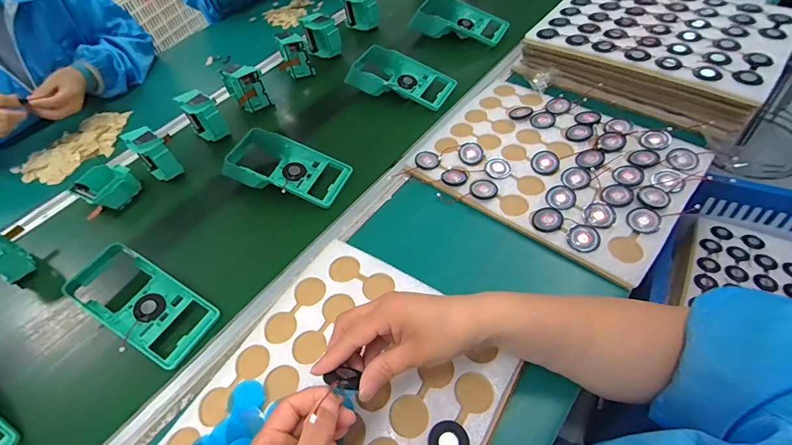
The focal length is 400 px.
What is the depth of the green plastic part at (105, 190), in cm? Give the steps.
Edges: (70, 188), (142, 188)
True span ~ 11.4 cm
Span in the image = 142 - 70 = 72 px
Depth = focal length * true span / span in the image = 400 * 11.4 / 72 = 63.3 cm
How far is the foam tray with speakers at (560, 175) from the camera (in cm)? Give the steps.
Edges: (446, 126), (666, 242)
True span ~ 33.4 cm
Span in the image = sqrt((666 - 446)**2 + (242 - 126)**2) = 249 px
Depth = focal length * true span / span in the image = 400 * 33.4 / 249 = 53.7 cm
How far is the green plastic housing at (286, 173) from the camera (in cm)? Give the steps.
Edges: (233, 147), (341, 190)
True span ~ 17.2 cm
Span in the image = sqrt((341 - 233)**2 + (190 - 147)**2) = 116 px
Depth = focal length * true span / span in the image = 400 * 17.2 / 116 = 59.3 cm
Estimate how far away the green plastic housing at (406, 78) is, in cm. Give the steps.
Edges: (356, 59), (443, 103)
True span ~ 17.3 cm
Span in the image = sqrt((443 - 356)**2 + (103 - 59)**2) = 97 px
Depth = focal length * true span / span in the image = 400 * 17.3 / 97 = 71.3 cm
